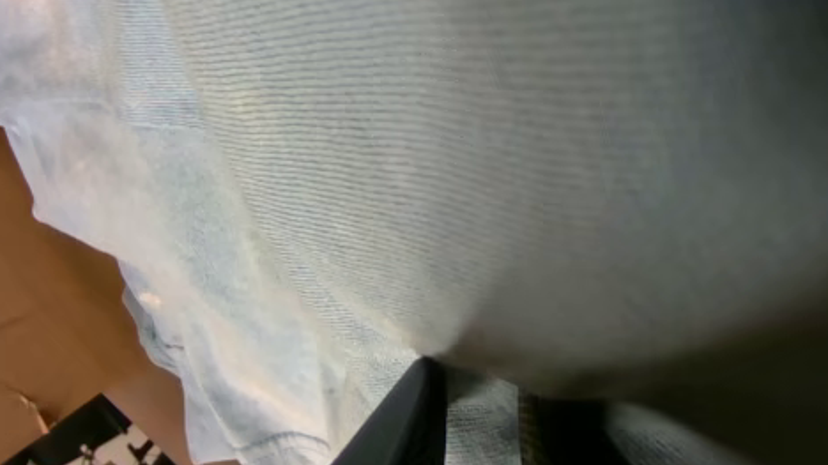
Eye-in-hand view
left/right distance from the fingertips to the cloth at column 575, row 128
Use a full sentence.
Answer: Compared with the fingertips, the cloth at column 575, row 128 sits off to the side by 0.012 metres right.
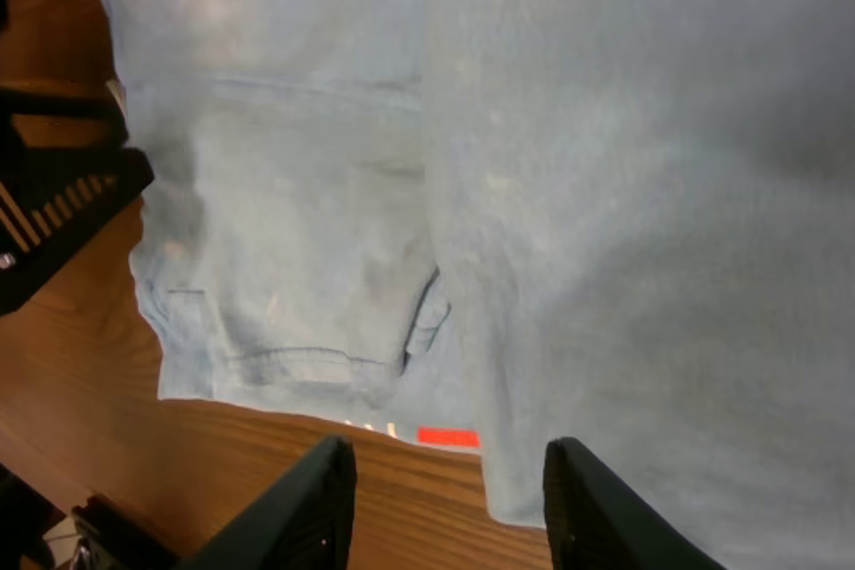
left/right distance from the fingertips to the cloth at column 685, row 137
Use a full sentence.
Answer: Compared with the fingertips, the cloth at column 685, row 137 sits off to the side by 0.070 metres right.
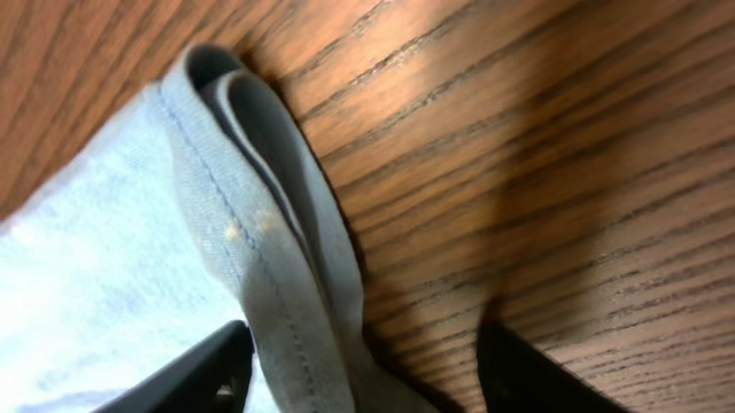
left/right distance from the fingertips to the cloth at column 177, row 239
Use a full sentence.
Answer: Compared with the fingertips, the cloth at column 177, row 239 sits off to the side by 0.052 metres left.
